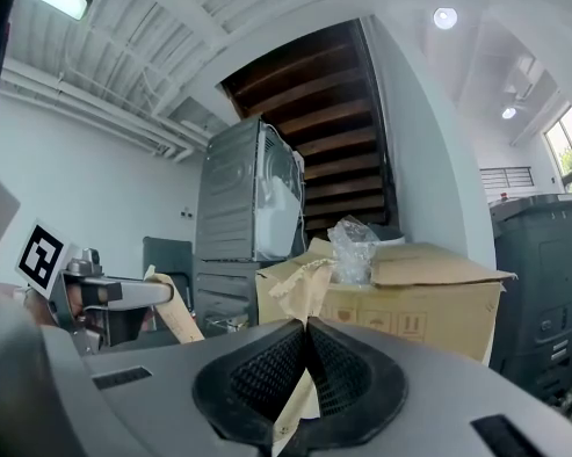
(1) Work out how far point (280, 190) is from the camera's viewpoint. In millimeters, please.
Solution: Maybe 962 mm.
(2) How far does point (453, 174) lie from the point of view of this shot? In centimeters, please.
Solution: It's about 38.8 cm away.
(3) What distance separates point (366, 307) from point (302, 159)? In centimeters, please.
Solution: They're about 126.0 cm apart.
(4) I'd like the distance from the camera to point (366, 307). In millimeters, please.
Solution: It's 272 mm away.
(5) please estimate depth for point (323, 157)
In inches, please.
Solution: Roughly 69.2 in from the viewpoint.
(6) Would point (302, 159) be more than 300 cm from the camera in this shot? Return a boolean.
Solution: false
